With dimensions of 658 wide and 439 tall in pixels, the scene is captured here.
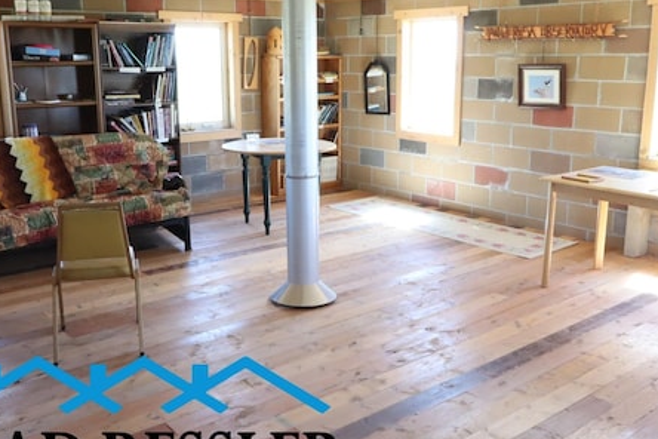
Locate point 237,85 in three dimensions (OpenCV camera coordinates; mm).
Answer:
(-920, -1354, 6760)

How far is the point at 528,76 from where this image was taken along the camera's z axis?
5.65 m

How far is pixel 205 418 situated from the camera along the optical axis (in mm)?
2817

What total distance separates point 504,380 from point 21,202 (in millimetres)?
3656

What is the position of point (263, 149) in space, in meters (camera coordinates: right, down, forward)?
(-0.53, -0.57, 5.42)

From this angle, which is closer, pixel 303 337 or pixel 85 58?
pixel 303 337

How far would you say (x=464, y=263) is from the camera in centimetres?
490

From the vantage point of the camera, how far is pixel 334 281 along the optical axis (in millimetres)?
4486

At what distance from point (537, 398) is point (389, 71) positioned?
452 centimetres

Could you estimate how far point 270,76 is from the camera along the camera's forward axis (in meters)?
6.80

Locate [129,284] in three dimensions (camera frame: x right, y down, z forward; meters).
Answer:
(-1.32, 0.43, 4.46)

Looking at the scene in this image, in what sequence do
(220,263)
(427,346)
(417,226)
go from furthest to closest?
(417,226) → (220,263) → (427,346)

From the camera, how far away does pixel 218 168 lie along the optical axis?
6817 mm

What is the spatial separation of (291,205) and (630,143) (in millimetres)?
2775

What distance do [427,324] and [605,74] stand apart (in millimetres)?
2657

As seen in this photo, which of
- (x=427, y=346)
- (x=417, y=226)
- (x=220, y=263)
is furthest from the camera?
(x=417, y=226)

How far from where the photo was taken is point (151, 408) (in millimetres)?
2893

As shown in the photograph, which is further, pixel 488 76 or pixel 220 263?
pixel 488 76

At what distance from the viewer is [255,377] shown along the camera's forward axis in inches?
125

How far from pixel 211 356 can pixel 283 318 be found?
599 mm

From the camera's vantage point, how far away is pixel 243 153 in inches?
213

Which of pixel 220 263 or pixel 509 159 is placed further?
pixel 509 159

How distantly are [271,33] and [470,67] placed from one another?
201cm
